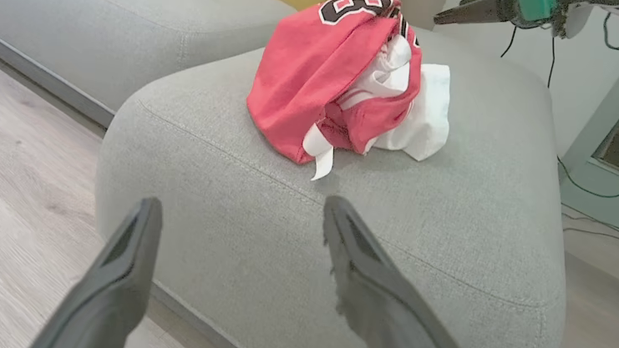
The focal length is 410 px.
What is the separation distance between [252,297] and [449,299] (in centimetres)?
19.6

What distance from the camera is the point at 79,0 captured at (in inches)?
30.94

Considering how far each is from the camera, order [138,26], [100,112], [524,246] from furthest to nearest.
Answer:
1. [100,112]
2. [138,26]
3. [524,246]

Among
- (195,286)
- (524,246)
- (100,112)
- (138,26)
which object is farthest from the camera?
(100,112)

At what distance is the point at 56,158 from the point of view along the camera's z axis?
2.641 ft

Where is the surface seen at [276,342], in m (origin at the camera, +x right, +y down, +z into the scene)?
(-0.037, 0.186, 0.452)

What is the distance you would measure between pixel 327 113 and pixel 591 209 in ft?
4.200

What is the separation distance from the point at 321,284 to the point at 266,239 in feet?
0.226

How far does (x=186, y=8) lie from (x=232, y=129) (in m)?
0.478

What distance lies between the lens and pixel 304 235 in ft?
1.311

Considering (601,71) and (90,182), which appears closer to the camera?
(90,182)

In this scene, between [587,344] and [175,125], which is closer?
[175,125]

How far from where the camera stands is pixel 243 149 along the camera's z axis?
43.3 centimetres

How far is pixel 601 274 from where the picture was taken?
1126 mm

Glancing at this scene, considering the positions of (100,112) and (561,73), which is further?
(561,73)

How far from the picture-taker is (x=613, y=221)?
1.360 m

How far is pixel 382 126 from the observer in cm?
42.2

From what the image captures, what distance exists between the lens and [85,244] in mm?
658

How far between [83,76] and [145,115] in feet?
1.636

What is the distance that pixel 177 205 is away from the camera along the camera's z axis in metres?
0.453

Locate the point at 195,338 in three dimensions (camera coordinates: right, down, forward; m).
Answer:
(-0.170, 0.246, 0.596)

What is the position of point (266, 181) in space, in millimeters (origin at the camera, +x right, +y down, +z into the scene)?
(-45, 8, 415)

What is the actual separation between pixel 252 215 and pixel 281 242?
40mm
